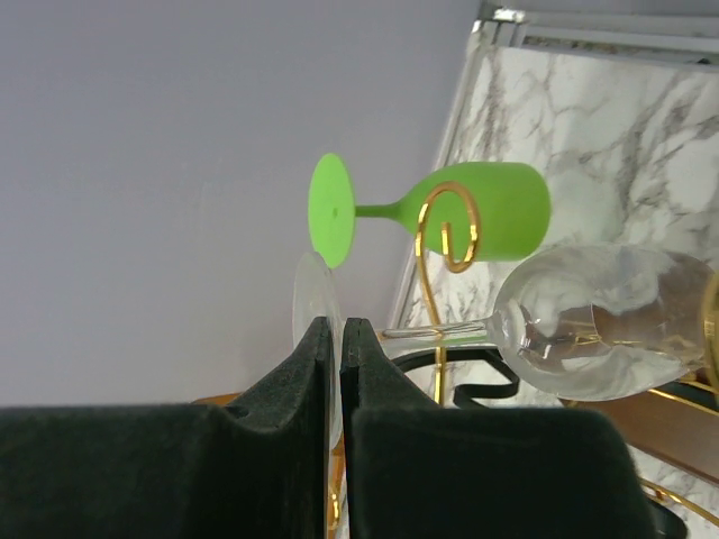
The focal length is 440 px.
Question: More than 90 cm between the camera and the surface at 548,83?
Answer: no

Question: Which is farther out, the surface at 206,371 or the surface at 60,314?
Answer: the surface at 206,371

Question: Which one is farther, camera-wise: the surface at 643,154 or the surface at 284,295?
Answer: the surface at 284,295

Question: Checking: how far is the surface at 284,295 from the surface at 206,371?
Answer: 15 cm

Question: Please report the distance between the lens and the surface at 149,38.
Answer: 40 cm

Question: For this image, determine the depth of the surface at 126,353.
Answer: 53 cm

